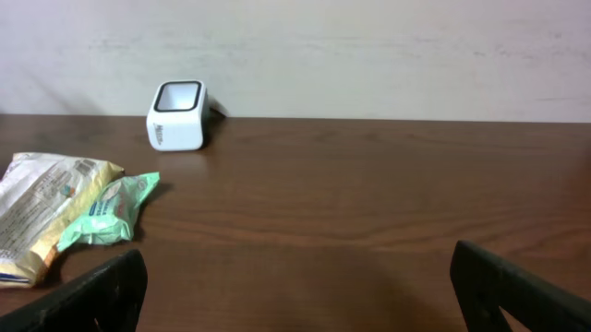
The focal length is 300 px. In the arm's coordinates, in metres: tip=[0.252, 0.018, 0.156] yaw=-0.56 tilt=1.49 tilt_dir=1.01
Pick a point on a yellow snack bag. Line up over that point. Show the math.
Yellow snack bag: at (52, 183)
Where the gripper would land: below the image
Offset right in the image: about -0.271 m
Offset up in the image: about 0.210 m
Image right, in the arm's axes = (cos(yaw), sin(yaw)) = (cos(-0.56), sin(-0.56)) = (0.847, -0.531)
Image up, in the arm's axes = (-sin(yaw), cos(yaw)) = (0.531, 0.847)
Move = offset right * image right + offset up * image up = -0.271 * (0.847, -0.531) + 0.210 * (0.531, 0.847) = (-0.118, 0.322) m
New position = tip + move = (0.252, 0.018) + (-0.118, 0.322) = (0.134, 0.340) m
Length of the move = sqrt((-0.118)^2 + 0.322^2) = 0.343 m
Lined up to begin with (within 0.02 m)? 0.343 >= 0.02, so no
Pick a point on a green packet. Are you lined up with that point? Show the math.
Green packet: at (103, 226)
Where the gripper would land: below the image
Offset right in the image: about -0.196 m
Offset up in the image: about 0.168 m
Image right, in the arm's axes = (cos(yaw), sin(yaw)) = (cos(-0.56), sin(-0.56)) = (0.847, -0.531)
Image up, in the arm's axes = (-sin(yaw), cos(yaw)) = (0.531, 0.847)
Move = offset right * image right + offset up * image up = -0.196 * (0.847, -0.531) + 0.168 * (0.531, 0.847) = (-0.077, 0.246) m
New position = tip + move = (0.252, 0.018) + (-0.077, 0.246) = (0.175, 0.264) m
Length of the move = sqrt((-0.077)^2 + 0.246^2) = 0.258 m
Lined up (within 0.02 m)? 0.258 >= 0.02, so no
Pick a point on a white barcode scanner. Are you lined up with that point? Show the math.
White barcode scanner: at (179, 111)
Where the gripper would land: below the image
Offset right in the image: about -0.185 m
Offset up in the image: about 0.393 m
Image right, in the arm's axes = (cos(yaw), sin(yaw)) = (cos(-0.56), sin(-0.56)) = (0.847, -0.531)
Image up, in the arm's axes = (-sin(yaw), cos(yaw)) = (0.531, 0.847)
Move = offset right * image right + offset up * image up = -0.185 * (0.847, -0.531) + 0.393 * (0.531, 0.847) = (0.052, 0.431) m
New position = tip + move = (0.252, 0.018) + (0.052, 0.431) = (0.304, 0.449) m
Length of the move = sqrt(0.052^2 + 0.431^2) = 0.434 m
Lined up (within 0.02 m)? 0.434 >= 0.02, so no
